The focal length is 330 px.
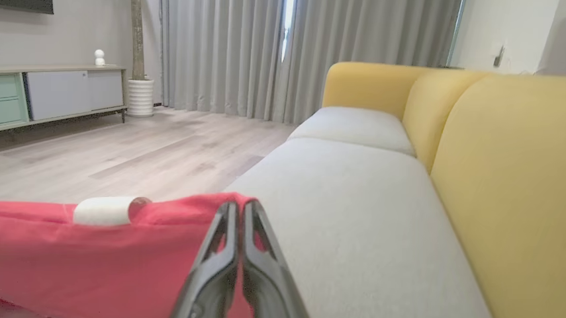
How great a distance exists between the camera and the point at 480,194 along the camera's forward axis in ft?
2.46

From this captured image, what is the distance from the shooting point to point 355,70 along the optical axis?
2482 mm

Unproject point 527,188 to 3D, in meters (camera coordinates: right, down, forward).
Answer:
(0.392, 0.049, 0.570)

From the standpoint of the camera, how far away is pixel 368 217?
68.4 cm

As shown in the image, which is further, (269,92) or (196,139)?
(269,92)

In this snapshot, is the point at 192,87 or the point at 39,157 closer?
the point at 39,157

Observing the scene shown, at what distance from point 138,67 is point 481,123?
3.05 m

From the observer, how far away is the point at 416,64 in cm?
315.7

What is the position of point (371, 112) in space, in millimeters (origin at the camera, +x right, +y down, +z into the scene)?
(561, -296, 2245)

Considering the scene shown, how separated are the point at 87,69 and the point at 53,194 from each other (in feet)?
4.54

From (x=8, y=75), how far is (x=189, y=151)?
3.896 feet

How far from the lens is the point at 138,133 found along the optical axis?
8.310 feet

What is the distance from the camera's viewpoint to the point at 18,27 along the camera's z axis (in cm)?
208.5

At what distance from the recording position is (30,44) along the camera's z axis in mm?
2194

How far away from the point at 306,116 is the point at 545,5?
226.9 cm

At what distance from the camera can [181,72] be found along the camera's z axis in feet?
12.35

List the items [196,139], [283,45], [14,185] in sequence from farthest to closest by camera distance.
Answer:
[283,45] > [196,139] > [14,185]

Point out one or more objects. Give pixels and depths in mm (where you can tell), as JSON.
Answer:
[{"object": "soft red cloth garment", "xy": [77, 279]}, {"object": "pale wood plank floor", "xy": [131, 153], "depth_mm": 2047}]
